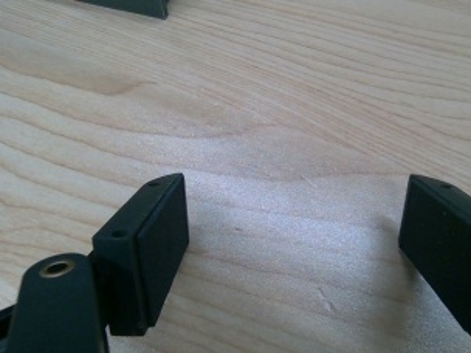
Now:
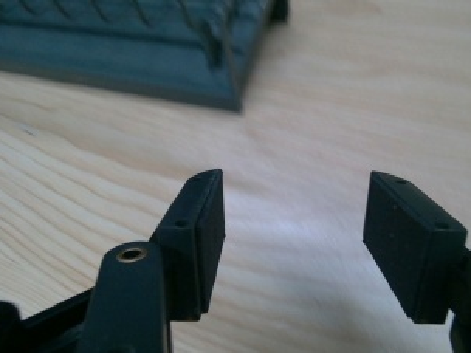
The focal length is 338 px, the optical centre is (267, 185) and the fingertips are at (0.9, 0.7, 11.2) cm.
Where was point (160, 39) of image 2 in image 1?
out of view
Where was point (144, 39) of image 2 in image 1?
out of view
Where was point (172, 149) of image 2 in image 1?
[73, 53]
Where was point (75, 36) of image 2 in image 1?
out of view
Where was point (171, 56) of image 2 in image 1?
out of view
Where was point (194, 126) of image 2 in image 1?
[104, 28]
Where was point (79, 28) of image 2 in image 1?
out of view
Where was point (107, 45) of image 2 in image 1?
out of view
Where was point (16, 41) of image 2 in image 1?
out of view
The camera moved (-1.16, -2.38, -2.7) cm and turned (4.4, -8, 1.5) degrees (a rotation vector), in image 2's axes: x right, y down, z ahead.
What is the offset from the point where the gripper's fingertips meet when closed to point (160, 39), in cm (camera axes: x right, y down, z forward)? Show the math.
Match in image 1: out of view, so can't triangulate
Depth by eye ≈ 20.2 cm
Right of the camera = (x - centre x) × depth / focal length = (160 - 267) × 20.2 / 338 = -6.4 cm
Down from the camera = (y - centre y) × depth / focal length = (39 - 185) × 20.2 / 338 = -8.7 cm
From the fingertips = (right, down, depth) - fingertips = (-6.4, -8.7, 20.2) - (0.9, 0.7, 11.2) = (-7.3, -9.4, 9.0) cm
Between the fingers? no
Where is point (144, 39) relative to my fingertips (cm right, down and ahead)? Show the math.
Match in image 1: out of view, so can't triangulate
Depth by eye ≈ 20.6 cm
Right of the camera = (x - centre x) × depth / focal length = (144 - 267) × 20.6 / 338 = -7.5 cm
Down from the camera = (y - centre y) × depth / focal length = (39 - 185) × 20.6 / 338 = -8.9 cm
From the fingertips = (right, down, depth) - fingertips = (-7.5, -8.9, 20.6) - (0.9, 0.7, 11.2) = (-8.4, -9.6, 9.4) cm
Between the fingers? no
